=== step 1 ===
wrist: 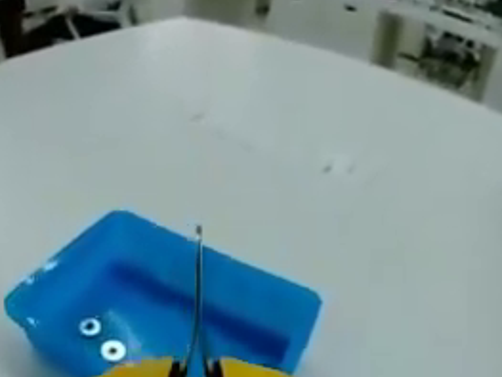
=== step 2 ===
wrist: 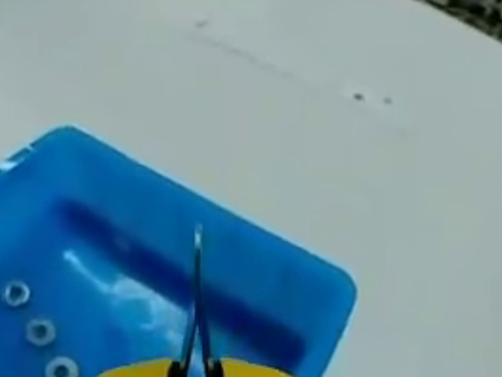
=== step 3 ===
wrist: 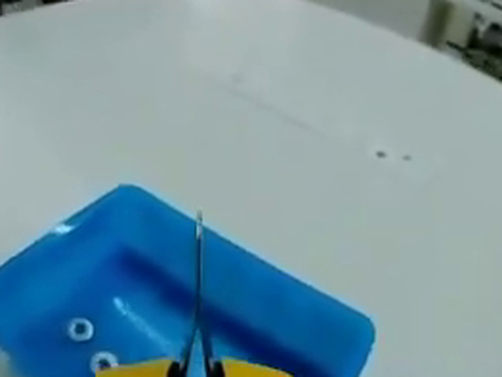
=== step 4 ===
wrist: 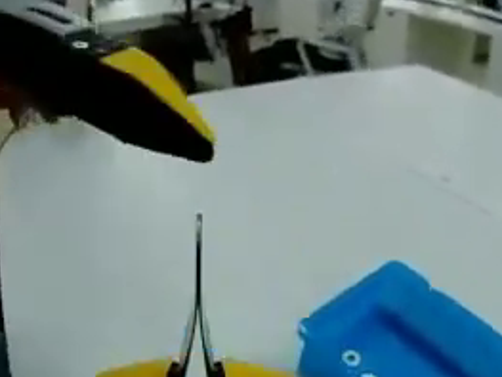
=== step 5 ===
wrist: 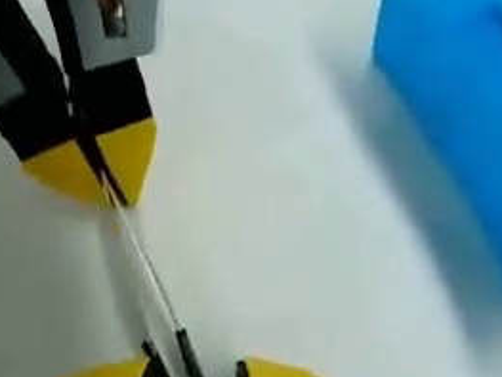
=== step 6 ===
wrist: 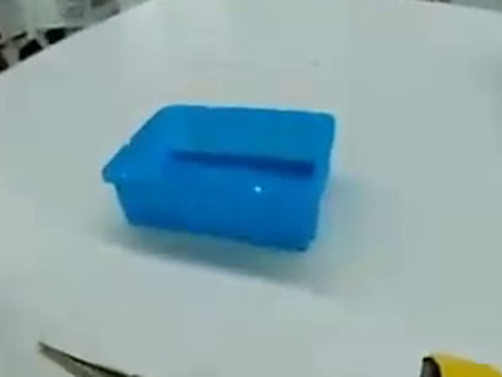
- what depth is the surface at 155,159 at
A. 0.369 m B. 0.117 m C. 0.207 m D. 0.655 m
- A. 0.369 m
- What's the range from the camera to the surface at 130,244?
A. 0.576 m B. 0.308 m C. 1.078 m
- B. 0.308 m
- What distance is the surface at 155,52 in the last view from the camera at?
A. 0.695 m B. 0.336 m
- A. 0.695 m
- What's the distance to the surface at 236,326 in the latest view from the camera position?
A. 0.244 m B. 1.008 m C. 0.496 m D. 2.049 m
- A. 0.244 m
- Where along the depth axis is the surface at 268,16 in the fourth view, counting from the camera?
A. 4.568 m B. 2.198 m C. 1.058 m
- A. 4.568 m
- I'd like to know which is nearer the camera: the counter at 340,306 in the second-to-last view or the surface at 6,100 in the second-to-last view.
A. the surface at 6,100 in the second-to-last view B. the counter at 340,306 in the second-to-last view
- A. the surface at 6,100 in the second-to-last view
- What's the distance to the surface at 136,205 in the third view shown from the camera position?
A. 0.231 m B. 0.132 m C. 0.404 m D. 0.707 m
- A. 0.231 m
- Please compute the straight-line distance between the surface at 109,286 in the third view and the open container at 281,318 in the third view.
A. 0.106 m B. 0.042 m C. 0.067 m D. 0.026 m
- A. 0.106 m
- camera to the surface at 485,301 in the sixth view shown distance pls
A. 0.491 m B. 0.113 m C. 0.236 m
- C. 0.236 m
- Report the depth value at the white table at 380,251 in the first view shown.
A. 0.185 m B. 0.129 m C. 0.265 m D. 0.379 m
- D. 0.379 m
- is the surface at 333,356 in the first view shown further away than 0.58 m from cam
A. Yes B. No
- B. No
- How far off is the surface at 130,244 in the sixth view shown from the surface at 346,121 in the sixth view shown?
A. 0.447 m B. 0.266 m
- B. 0.266 m
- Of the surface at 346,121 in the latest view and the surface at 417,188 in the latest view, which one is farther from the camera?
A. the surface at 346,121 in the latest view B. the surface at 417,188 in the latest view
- A. the surface at 346,121 in the latest view
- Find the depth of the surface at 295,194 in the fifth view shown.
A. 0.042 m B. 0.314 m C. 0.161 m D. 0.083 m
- C. 0.161 m
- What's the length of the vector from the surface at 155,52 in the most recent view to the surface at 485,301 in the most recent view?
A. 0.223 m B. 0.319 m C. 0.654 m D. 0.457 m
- C. 0.654 m
